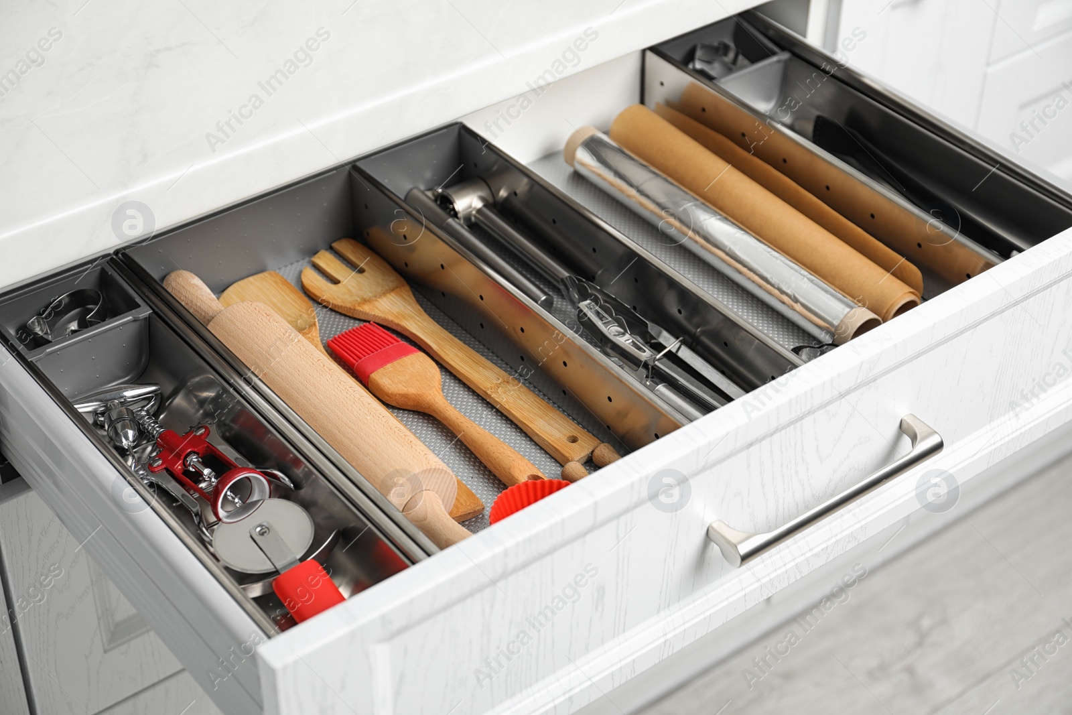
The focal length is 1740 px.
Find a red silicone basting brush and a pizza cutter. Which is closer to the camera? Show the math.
Red silicone basting brush: at (423, 393), depth ~ 126.5 cm
Pizza cutter: at (280, 555), depth ~ 114.9 cm
Depths: 114.9 < 126.5
Answer: pizza cutter
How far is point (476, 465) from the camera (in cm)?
125.4
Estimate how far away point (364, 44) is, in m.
1.275
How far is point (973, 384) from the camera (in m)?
1.243
